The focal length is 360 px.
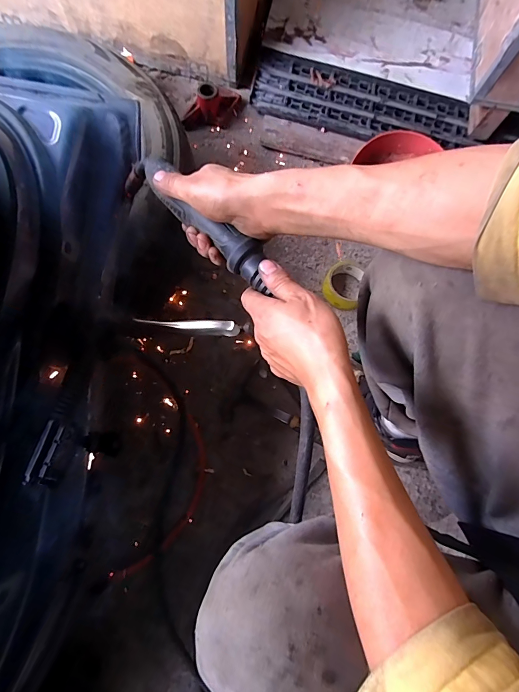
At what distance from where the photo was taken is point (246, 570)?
0.819 feet

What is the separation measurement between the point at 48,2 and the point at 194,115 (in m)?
0.409

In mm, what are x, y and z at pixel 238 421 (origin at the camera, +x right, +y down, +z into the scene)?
(-41, 150, 708)

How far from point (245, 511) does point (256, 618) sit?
0.459 m

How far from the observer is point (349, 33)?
0.951 m

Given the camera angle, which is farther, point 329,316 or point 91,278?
point 91,278

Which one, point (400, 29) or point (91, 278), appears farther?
point (400, 29)

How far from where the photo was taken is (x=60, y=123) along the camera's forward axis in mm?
474

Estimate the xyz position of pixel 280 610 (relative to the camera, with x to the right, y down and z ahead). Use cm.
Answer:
(1.3, 16.9, 22.4)

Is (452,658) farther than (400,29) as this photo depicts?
No

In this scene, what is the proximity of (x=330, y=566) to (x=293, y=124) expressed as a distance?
954 millimetres

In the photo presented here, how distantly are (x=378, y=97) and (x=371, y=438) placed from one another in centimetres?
97.5

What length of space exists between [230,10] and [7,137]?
2.049 ft

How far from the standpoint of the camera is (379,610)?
0.669 feet

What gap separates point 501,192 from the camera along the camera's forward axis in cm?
23.6

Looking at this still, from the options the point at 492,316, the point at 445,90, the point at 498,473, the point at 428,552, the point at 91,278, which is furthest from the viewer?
the point at 445,90

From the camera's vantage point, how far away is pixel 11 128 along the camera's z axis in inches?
17.30

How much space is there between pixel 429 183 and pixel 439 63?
0.962m

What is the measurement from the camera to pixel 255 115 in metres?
0.910

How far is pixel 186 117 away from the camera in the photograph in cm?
89.0

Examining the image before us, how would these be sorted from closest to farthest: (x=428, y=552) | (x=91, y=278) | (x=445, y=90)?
(x=428, y=552) → (x=91, y=278) → (x=445, y=90)

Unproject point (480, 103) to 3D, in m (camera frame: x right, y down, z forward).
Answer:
(0.476, -0.521, 0.798)

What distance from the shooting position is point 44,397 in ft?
1.411
